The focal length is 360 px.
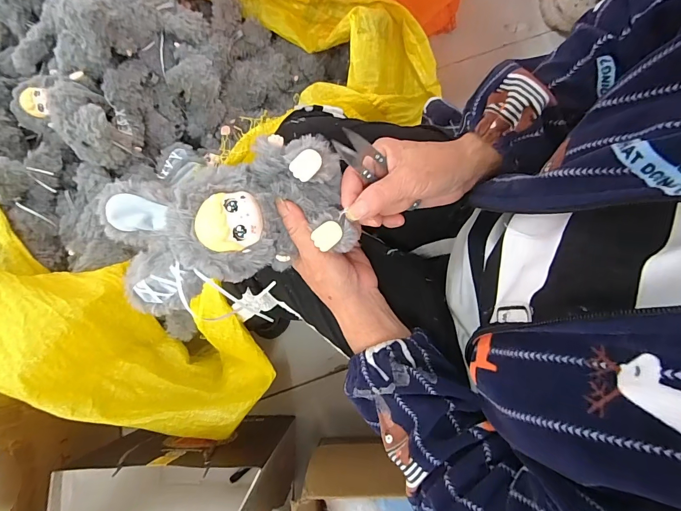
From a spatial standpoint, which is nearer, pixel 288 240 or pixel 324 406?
pixel 288 240

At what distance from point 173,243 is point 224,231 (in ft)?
0.154

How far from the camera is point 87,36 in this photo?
58.8 cm

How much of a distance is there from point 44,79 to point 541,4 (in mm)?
1116

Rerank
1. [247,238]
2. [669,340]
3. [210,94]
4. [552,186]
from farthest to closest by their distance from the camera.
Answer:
[210,94] > [247,238] > [552,186] > [669,340]

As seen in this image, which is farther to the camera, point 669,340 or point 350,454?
point 350,454

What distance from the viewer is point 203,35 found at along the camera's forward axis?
690mm

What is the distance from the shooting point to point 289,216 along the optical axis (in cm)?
31.3

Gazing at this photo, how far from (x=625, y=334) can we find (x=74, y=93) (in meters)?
0.738

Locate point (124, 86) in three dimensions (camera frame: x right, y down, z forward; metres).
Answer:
(-0.380, -0.297, 0.640)

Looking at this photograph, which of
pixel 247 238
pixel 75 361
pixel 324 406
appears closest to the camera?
pixel 247 238

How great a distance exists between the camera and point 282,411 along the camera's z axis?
29.81 inches

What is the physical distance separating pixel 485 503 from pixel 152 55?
0.820 m

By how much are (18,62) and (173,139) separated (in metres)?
0.275

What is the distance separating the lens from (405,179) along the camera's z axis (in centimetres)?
28.7

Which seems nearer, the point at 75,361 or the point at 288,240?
the point at 288,240

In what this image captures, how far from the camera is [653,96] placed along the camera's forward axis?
0.710 ft

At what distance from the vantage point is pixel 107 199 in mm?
334

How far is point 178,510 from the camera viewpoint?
0.600m

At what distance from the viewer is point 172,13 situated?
2.169ft

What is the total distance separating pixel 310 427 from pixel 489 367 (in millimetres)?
637

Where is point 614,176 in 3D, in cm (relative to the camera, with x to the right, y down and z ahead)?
(15.3, -4.4, 20.3)

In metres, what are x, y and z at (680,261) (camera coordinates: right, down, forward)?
(0.161, 0.003, 0.173)
